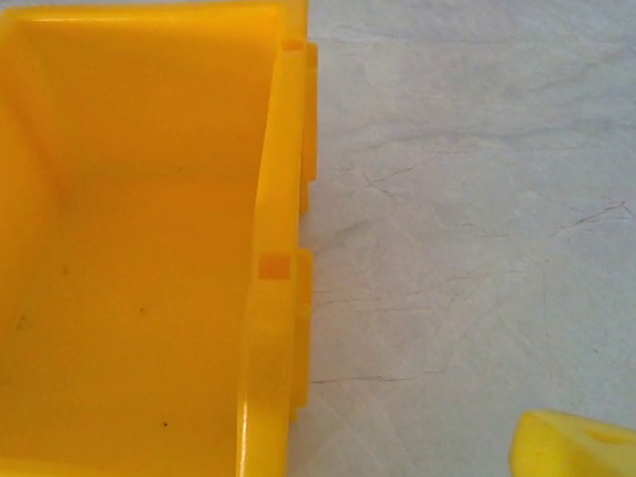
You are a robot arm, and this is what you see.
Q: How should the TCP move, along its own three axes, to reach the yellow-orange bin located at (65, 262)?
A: left: 7.5cm, down: 3.0cm, forward: 12.3cm
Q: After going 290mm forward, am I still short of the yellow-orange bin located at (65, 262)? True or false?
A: false
